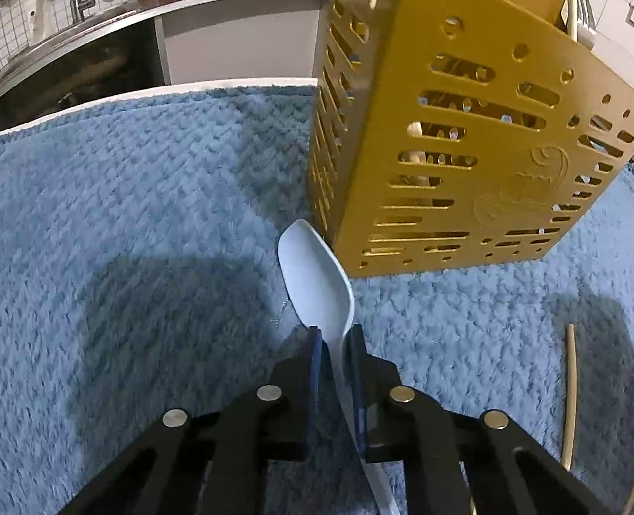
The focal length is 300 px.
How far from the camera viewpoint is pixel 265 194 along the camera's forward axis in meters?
0.166

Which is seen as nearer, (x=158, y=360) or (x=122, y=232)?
(x=158, y=360)

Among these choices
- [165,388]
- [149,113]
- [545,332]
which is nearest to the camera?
[165,388]

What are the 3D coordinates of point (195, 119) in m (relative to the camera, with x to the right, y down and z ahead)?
(-0.093, -0.104, 0.201)

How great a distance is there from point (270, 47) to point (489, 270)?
1014 mm

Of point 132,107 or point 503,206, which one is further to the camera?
point 132,107

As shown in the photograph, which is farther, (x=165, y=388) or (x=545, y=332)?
(x=545, y=332)

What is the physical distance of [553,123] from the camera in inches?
2.82

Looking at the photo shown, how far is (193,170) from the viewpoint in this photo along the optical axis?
173 millimetres

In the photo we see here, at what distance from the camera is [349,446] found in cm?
10.4

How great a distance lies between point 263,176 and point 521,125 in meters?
0.138

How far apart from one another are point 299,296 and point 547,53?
130mm

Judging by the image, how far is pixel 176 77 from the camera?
708 mm

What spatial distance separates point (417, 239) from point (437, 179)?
0.034 metres

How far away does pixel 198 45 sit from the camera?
2.207 feet

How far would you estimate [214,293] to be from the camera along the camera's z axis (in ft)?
0.438

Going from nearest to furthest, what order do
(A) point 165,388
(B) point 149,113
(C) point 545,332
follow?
(A) point 165,388
(C) point 545,332
(B) point 149,113

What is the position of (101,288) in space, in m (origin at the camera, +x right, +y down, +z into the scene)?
(-0.111, 0.015, 0.127)

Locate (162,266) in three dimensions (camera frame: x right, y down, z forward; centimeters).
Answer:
(-7.6, 0.4, 13.7)

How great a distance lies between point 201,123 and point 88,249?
120 mm

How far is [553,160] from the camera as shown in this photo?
3.43 inches

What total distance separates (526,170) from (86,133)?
30.5 centimetres

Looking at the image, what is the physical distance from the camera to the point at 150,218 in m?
0.152
